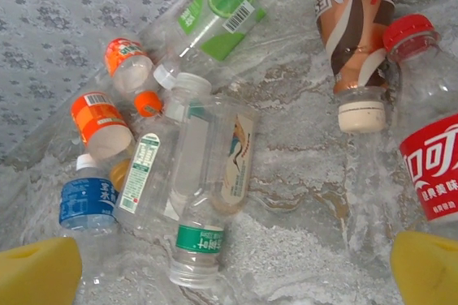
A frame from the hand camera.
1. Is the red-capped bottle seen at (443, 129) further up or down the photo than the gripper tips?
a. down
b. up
b
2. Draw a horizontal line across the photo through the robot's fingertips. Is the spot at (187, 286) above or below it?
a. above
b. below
b
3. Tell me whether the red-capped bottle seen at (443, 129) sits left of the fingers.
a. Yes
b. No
b
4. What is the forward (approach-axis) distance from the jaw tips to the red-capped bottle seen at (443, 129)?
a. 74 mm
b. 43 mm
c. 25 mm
a
